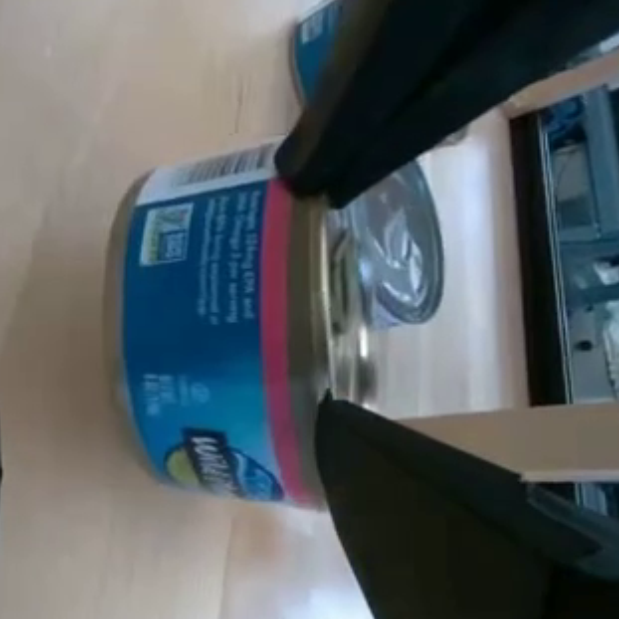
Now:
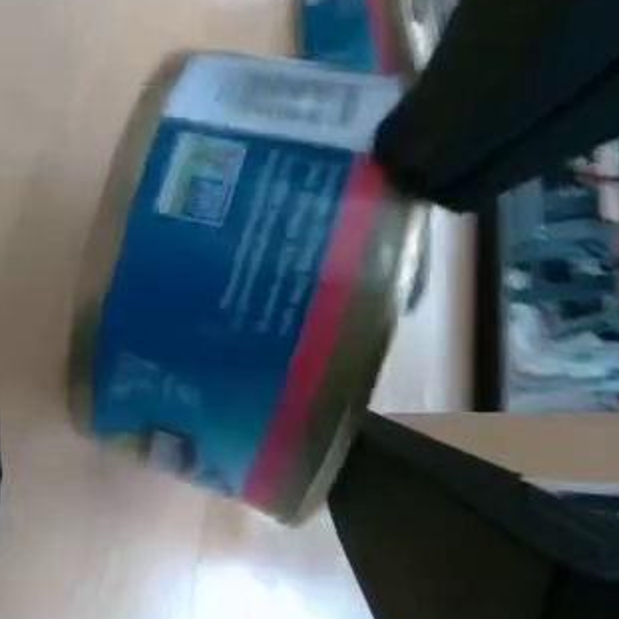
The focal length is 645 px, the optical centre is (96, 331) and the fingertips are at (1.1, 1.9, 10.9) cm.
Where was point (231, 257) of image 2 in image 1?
[198, 276]
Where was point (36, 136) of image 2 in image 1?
[42, 195]
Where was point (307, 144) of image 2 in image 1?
[233, 187]
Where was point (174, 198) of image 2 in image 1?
[150, 252]
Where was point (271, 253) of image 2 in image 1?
[224, 264]
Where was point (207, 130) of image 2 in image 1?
[165, 203]
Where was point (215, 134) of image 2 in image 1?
[171, 203]
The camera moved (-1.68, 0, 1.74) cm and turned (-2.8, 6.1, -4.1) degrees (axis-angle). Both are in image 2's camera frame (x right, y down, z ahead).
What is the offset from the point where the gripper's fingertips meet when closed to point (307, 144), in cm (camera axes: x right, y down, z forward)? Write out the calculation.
Match in image 1: (233, 187)
Lens distortion: small
Without the rotation = (233, 187) rotated by (2.8, -6.1, 4.1) degrees = (175, 164)
Shift in x = 175 - 307 = -132 px
Pixels from centre = 175 - 96 = 79 px
Depth = (focal length * move right - pixels from centre * move ahead) / shift = (645 * (-1.68) - 79 * 1.74) / (-132) = (-1083.6 - 137.46) / (-132) = -1221.06 / (-132) = 9.3 cm
Right of the camera = (x - centre x) * depth / focal length = (307 - 96) * 9.3 / 645 = 3.0 cm
Down from the camera = (y - centre y) * depth / focal length = (144 - 331) * 9.3 / 645 = -2.7 cm
From the fingertips = (right, down, depth) - fingertips = (3.0, -2.7, 9.3) - (1.1, 1.9, 10.9) = (1.9, -4.6, -1.6) cm
Would the fingertips close on that exact spot? no
